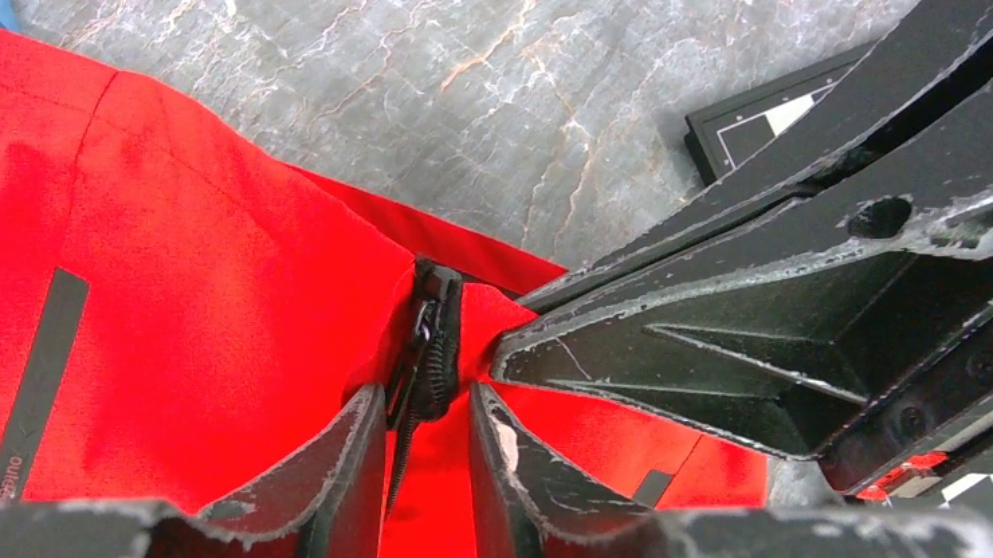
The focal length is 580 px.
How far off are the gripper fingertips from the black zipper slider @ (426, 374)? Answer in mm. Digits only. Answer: 8
